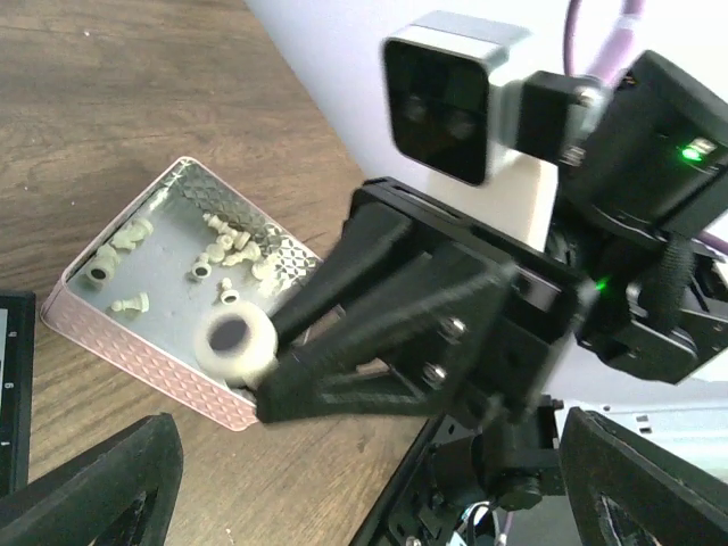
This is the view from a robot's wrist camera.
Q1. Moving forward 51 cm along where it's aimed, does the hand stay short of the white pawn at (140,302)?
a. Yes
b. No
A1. b.

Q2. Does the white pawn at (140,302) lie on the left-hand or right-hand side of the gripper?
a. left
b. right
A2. a.

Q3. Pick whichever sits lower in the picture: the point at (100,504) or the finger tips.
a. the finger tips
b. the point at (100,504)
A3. b.

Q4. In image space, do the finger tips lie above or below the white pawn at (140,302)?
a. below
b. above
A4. a.

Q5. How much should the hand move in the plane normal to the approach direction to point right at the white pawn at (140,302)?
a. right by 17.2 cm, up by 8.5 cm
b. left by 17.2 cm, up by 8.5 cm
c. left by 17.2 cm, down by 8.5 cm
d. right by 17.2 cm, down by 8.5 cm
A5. c.

